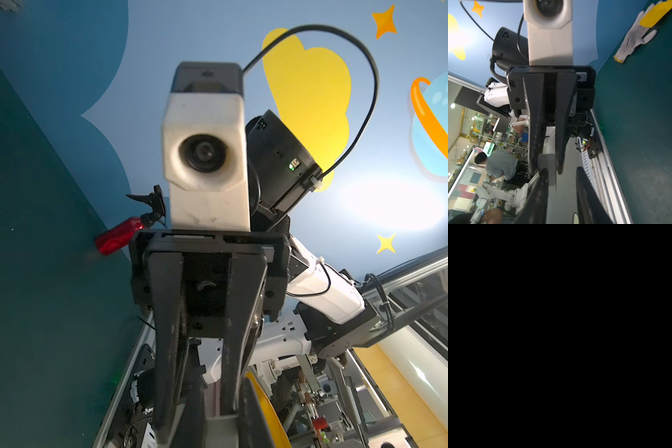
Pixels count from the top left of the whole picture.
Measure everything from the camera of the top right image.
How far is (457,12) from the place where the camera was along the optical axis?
0.54m

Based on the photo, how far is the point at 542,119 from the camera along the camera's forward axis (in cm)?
11.8

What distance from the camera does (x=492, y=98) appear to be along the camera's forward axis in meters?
0.35

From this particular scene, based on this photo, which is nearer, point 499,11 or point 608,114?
point 608,114

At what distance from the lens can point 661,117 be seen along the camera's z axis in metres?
0.31

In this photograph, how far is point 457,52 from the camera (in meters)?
0.67

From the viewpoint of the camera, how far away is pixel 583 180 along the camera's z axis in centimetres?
8.0

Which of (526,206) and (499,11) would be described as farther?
(499,11)

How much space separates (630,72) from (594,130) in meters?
0.24

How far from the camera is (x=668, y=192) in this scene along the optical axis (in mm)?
261

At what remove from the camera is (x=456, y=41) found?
0.63m

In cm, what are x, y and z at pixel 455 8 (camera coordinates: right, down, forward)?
(-47.0, -43.6, 53.2)

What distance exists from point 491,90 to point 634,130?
0.41 m

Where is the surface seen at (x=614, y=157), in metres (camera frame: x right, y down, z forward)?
(0.169, 0.131, 0.400)

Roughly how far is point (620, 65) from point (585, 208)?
55.4 cm

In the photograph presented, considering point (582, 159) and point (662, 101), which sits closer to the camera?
point (662, 101)

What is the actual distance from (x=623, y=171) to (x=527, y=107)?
1.174 ft
